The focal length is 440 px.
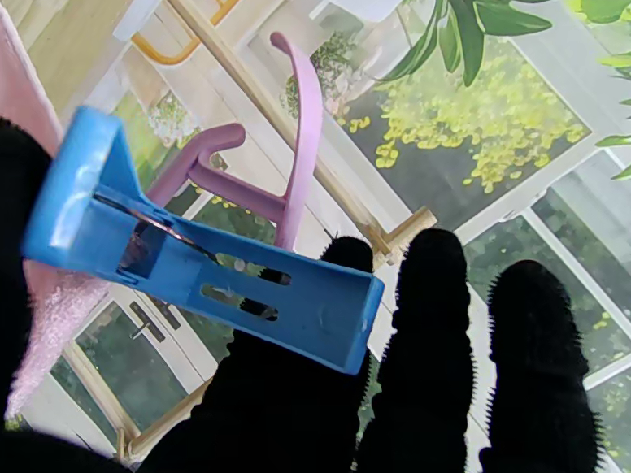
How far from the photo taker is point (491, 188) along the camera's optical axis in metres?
0.484

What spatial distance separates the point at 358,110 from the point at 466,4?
0.139 metres

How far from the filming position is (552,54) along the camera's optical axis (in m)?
0.440

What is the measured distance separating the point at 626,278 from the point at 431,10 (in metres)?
0.318

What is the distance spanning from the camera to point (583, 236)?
47.3cm

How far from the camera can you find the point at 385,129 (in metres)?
0.500

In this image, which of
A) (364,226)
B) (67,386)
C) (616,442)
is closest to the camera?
(364,226)

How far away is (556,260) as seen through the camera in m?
0.486

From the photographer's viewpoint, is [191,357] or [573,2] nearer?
[573,2]

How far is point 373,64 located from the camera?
0.481 metres

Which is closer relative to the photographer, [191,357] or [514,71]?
[514,71]

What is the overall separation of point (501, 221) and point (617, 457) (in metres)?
0.272

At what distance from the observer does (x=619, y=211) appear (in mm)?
457

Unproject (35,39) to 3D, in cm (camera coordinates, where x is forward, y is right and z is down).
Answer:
(41.8, -28.9, -20.4)

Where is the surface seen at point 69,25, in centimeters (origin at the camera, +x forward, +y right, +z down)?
(44.6, -26.8, -23.0)

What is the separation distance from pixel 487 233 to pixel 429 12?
0.231m

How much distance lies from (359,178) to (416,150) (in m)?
0.068

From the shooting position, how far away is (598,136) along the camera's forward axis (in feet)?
1.467

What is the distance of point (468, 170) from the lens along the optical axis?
48.6 centimetres

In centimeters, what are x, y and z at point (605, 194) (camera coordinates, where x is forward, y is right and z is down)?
(45.7, 26.7, -3.9)

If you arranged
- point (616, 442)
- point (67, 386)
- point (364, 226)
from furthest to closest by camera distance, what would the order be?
point (67, 386)
point (616, 442)
point (364, 226)

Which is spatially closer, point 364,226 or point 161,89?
point 364,226

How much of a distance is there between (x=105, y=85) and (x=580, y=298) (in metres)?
0.593
